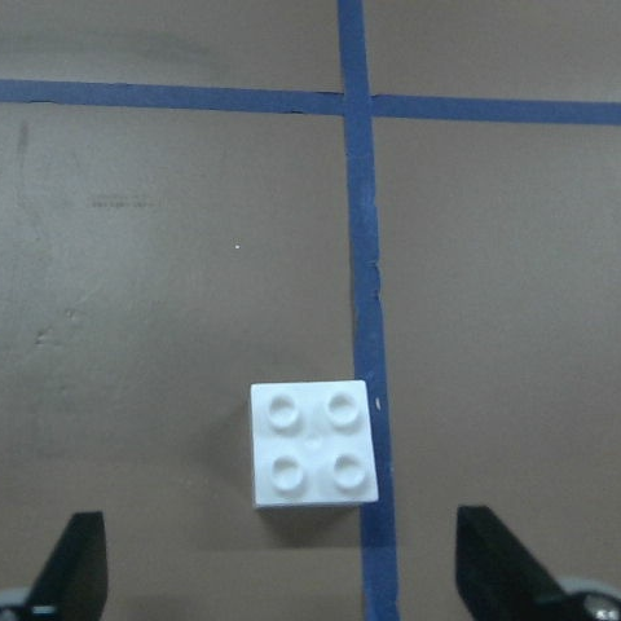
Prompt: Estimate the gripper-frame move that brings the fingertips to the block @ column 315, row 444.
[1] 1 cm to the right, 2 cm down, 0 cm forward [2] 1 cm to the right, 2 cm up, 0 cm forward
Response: [2] 1 cm to the right, 2 cm up, 0 cm forward

